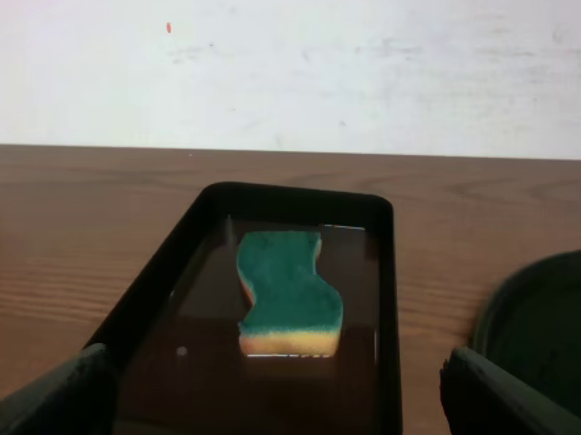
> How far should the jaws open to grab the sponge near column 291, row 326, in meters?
0.068 m
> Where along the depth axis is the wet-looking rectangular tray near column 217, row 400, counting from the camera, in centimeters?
27.1 cm
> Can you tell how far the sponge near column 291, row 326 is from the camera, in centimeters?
28.6 cm
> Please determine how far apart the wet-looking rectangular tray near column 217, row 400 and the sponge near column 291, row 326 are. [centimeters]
6.6 cm
